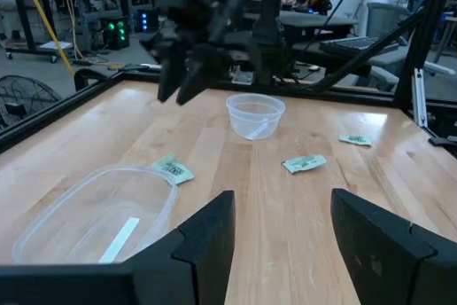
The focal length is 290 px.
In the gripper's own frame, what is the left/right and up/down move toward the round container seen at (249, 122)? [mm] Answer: Left by 21 mm, then down by 74 mm
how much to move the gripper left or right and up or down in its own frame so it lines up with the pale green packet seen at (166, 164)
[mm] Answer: Left by 139 mm, then down by 109 mm
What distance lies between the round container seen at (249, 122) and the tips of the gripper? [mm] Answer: 397 mm
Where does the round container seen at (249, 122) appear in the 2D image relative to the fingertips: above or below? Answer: Above
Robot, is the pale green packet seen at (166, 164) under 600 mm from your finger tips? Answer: Yes
